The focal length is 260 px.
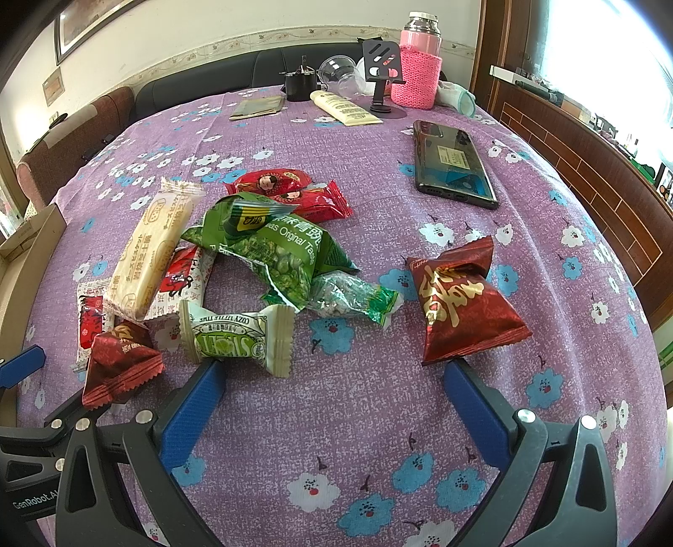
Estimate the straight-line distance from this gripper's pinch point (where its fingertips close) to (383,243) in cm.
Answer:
7.4

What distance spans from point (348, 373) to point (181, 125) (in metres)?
0.492

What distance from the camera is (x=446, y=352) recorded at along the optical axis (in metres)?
0.103

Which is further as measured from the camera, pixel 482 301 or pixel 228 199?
pixel 228 199

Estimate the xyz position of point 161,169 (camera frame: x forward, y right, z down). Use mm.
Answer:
(234, -208, -137)

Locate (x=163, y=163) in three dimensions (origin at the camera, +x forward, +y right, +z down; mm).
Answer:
(243, -215, -150)

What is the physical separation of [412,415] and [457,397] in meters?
0.021

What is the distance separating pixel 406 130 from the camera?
26.9 cm

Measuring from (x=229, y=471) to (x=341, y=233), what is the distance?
146mm

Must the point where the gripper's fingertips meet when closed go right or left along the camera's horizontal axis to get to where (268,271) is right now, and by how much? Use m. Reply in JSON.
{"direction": "left", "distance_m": 0.031}

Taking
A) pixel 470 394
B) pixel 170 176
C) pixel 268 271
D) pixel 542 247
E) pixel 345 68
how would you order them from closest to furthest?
pixel 470 394 < pixel 268 271 < pixel 542 247 < pixel 170 176 < pixel 345 68

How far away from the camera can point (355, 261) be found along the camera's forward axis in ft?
0.489

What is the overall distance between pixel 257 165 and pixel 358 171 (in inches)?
3.79

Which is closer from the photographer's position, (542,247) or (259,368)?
(259,368)

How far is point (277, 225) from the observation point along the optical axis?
123 millimetres

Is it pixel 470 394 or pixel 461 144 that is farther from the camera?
pixel 461 144

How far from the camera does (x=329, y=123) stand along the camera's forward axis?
283 mm

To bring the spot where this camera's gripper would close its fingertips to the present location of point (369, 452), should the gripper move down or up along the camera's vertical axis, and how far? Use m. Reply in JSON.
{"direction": "down", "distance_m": 0.032}

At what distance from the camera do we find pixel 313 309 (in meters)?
0.119

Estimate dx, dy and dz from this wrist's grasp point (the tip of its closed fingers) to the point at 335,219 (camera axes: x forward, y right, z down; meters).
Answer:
(0.039, -0.001, -0.079)

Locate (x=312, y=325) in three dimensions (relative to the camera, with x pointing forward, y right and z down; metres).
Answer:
(0.125, -0.012, 0.020)

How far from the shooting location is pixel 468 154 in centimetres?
22.1

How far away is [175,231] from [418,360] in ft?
0.478

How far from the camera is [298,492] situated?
7.8 cm

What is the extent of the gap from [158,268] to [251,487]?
0.386ft

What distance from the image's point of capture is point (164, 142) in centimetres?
29.8

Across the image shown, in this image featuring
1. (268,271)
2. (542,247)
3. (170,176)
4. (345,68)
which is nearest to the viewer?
(268,271)
